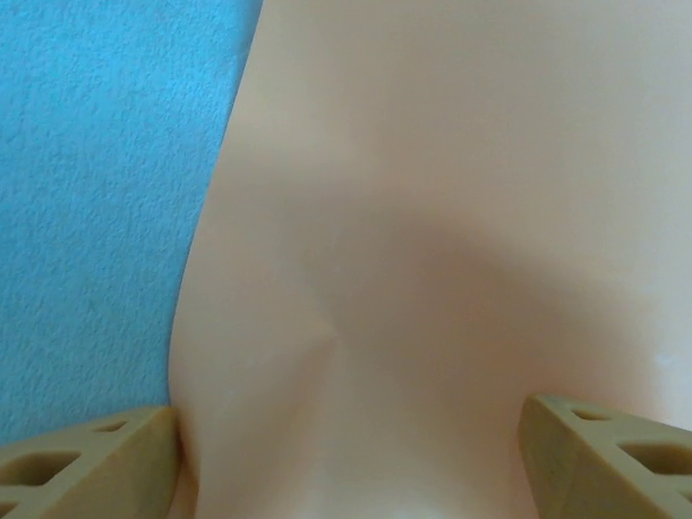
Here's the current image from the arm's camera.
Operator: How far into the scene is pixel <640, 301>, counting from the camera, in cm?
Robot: 10.7 centimetres
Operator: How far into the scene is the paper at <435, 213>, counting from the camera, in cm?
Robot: 10.9 centimetres
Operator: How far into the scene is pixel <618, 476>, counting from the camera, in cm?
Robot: 6.2 centimetres
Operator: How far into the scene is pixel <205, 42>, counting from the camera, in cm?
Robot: 10.4 centimetres
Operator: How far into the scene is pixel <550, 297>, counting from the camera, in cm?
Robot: 10.8 centimetres
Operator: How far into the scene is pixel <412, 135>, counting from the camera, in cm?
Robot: 11.0 centimetres
